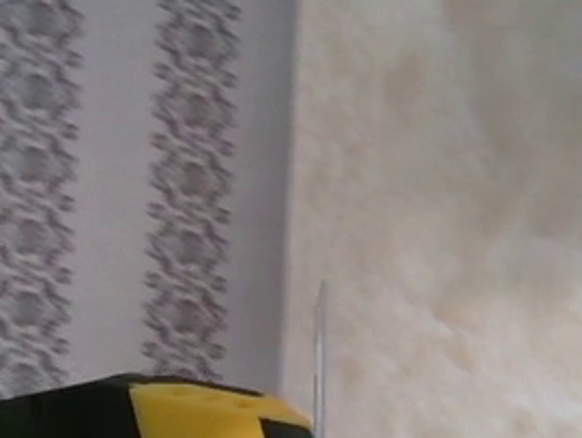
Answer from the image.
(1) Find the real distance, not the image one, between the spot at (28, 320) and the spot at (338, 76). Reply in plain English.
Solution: Roughly 32.4 centimetres in a straight line.
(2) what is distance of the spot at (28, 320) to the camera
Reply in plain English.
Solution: It's about 69.9 centimetres away.
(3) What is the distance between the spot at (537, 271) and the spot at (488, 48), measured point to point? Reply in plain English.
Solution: About 11.4 centimetres.
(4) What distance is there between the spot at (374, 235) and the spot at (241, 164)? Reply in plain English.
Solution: About 27.5 centimetres, straight-line.
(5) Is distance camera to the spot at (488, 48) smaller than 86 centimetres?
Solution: Yes
